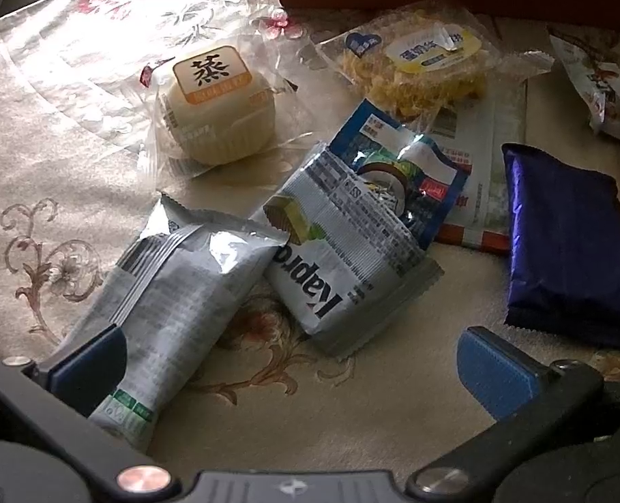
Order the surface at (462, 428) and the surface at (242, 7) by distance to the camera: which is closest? the surface at (462, 428)
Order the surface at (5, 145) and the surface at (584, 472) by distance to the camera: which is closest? the surface at (584, 472)
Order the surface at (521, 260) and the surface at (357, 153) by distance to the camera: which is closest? the surface at (521, 260)
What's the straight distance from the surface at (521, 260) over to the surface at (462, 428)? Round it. 3 in
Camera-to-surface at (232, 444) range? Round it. 8 in
